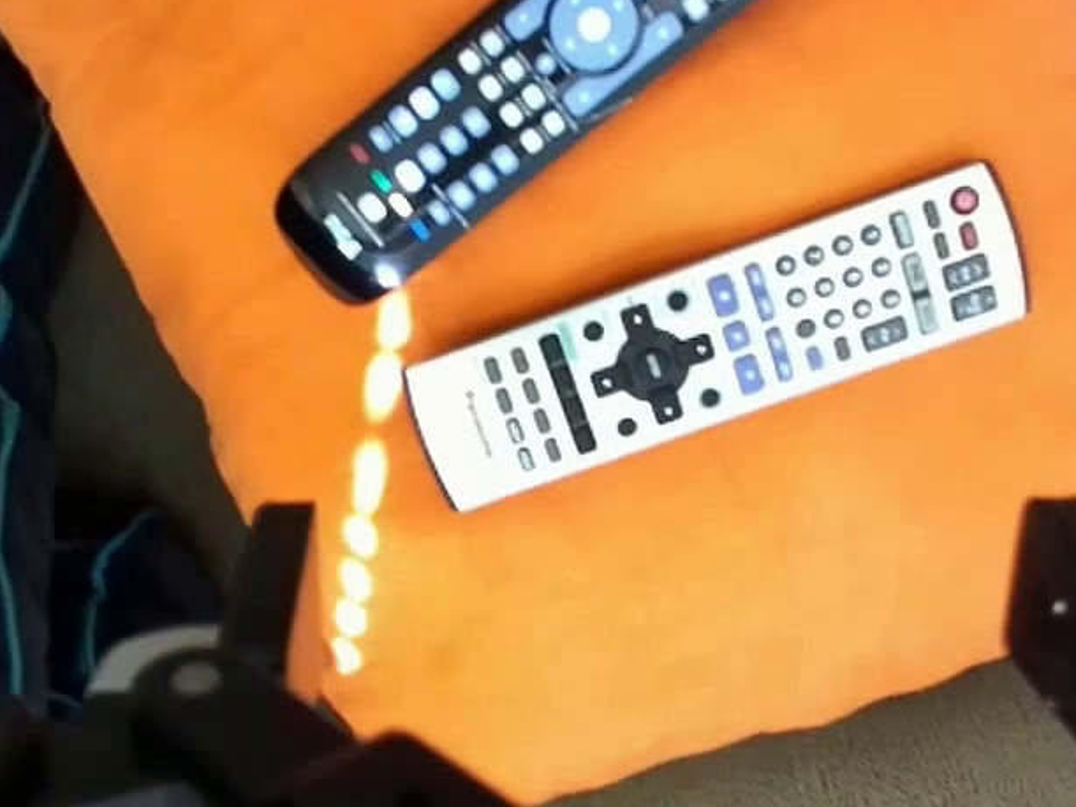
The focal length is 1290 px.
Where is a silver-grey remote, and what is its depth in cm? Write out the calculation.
Location: (715, 335)
Edge pixels: (424, 446), (1017, 234)
Apparent span = sqrt((1017 - 424)^2 + (446 - 234)^2) = 630 px
True span: about 19.4 cm
Distance = focal length * true span / apparent span = 1290 * 19.4 / 630 = 39.7 cm
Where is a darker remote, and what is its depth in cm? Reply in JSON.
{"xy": [594, 20], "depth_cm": 37.8}
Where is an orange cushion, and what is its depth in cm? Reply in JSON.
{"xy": [789, 599], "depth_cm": 42.7}
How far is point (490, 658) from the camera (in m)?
0.457
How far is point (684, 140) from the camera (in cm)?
39.0
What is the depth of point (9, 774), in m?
0.102
